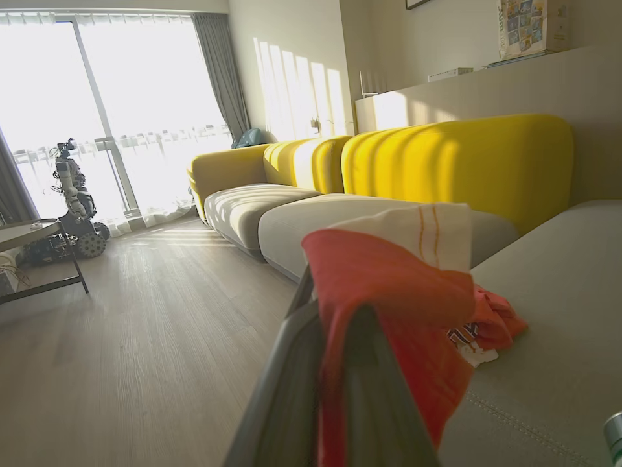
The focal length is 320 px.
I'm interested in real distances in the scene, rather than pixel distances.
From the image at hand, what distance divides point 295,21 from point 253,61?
0.964m

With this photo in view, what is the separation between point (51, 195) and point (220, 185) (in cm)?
166.0

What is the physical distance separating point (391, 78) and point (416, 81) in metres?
0.242

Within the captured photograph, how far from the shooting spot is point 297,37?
2.578 meters

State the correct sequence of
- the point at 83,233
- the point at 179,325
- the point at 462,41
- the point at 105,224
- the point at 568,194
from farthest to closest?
the point at 105,224 → the point at 83,233 → the point at 462,41 → the point at 179,325 → the point at 568,194

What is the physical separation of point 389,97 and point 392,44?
1.855 ft

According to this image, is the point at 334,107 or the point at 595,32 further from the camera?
the point at 334,107

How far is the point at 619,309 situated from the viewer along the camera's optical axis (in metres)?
0.471

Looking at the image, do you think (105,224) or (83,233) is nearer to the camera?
(83,233)

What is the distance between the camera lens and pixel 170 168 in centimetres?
364.8

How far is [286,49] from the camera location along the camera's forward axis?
108.70 inches

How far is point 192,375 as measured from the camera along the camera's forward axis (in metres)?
1.138

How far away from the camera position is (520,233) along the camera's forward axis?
106.6 cm

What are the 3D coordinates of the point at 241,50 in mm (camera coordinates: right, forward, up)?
(-783, 3558, 2072)

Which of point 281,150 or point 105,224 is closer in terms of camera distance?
point 281,150

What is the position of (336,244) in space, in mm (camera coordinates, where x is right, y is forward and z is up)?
(8, 105, -4)

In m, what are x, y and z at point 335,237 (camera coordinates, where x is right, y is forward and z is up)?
(0.008, 0.107, -0.001)

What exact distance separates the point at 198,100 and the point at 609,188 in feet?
12.439

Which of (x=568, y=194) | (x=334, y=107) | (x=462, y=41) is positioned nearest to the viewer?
(x=568, y=194)

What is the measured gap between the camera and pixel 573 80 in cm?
104.7

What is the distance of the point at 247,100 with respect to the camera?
12.444 ft

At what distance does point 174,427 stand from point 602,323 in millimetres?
1054

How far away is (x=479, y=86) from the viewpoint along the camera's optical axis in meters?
1.368
